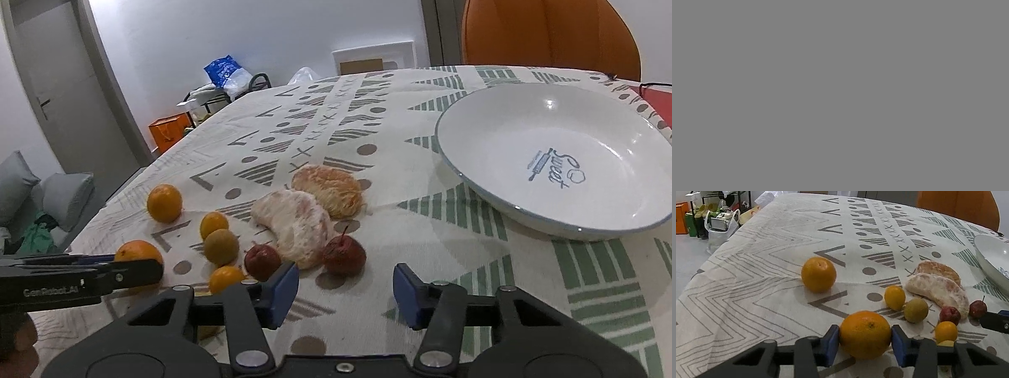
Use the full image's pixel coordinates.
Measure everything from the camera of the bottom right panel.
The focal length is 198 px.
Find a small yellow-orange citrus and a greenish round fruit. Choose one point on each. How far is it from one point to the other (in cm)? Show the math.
Small yellow-orange citrus: at (895, 298), depth ≈ 21.3 cm
Greenish round fruit: at (916, 310), depth ≈ 20.1 cm
Difference across the image ≈ 2.5 cm
Depth difference = 21.3 − 20.1 = 1.2 cm
Total distance = √(difference across the image² + depth difference²) = √(2.5² + 1.2²) = 2.8 cm
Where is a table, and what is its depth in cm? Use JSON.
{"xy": [762, 253], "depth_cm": 24.8}
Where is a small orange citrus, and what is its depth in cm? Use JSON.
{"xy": [946, 331], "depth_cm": 18.4}
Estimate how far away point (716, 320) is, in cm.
15.6
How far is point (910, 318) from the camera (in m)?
0.20
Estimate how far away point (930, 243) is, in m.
0.35
